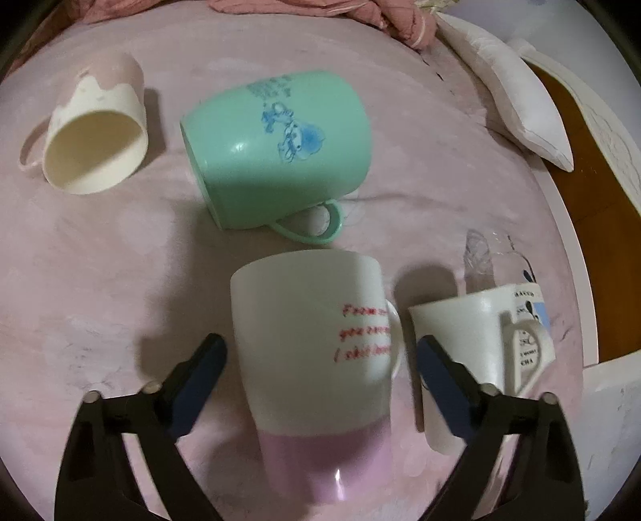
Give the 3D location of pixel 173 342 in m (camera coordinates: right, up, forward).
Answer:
(-0.082, -0.042, 0.117)

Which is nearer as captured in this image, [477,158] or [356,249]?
[356,249]

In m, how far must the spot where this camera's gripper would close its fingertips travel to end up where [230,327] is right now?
0.052

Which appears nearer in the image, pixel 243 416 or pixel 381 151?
pixel 243 416

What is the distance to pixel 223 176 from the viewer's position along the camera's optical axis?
10.0 centimetres

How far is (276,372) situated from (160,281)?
93 millimetres

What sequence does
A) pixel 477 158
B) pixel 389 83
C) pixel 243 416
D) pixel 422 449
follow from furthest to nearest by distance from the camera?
pixel 477 158 > pixel 389 83 > pixel 422 449 > pixel 243 416

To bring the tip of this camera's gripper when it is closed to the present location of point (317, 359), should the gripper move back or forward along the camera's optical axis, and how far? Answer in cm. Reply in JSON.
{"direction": "back", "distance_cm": 4.8}

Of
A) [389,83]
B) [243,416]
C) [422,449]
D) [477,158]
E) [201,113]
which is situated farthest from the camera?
[477,158]

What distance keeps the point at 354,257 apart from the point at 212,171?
7.4 centimetres

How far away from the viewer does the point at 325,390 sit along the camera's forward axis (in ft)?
0.264

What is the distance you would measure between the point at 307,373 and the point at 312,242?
3.94 inches

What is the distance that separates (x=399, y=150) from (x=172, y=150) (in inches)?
9.35

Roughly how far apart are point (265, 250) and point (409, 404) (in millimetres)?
152

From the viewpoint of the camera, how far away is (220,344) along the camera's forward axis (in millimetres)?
103

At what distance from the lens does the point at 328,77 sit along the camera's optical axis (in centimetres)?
10.9

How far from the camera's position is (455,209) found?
0.853 feet

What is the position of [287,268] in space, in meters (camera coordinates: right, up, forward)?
(-0.012, 0.000, 0.089)

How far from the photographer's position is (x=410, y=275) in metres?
0.196

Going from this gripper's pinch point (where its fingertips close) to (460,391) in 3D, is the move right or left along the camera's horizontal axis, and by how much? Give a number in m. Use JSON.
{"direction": "right", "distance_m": 0.049}

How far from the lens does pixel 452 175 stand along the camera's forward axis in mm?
288

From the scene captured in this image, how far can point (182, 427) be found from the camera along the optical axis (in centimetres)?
6.3

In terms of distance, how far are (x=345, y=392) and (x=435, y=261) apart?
0.568 feet

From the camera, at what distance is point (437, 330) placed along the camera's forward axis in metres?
0.133

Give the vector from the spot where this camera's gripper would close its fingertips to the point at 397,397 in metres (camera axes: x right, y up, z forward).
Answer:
(0.056, -0.059, 0.022)

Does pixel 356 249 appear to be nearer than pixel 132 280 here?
No

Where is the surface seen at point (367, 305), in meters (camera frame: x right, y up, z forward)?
(0.019, -0.015, 0.096)
